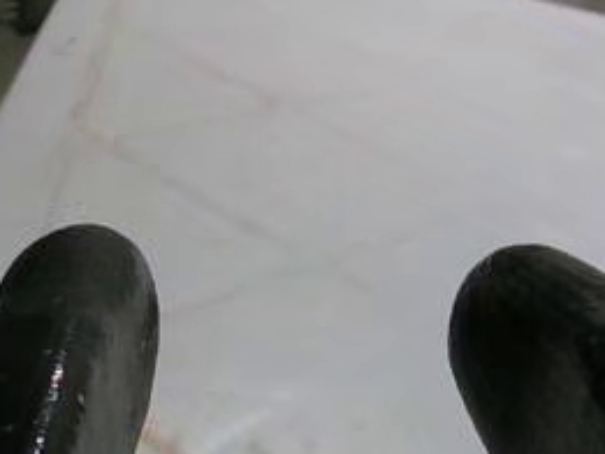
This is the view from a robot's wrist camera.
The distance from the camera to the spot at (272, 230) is 348 millimetres.
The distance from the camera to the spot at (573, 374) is 79 millimetres.
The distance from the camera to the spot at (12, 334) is 73 millimetres.
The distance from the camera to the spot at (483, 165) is 451 millimetres.
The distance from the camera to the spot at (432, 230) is 379 millimetres.
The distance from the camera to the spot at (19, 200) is 323 millimetres.
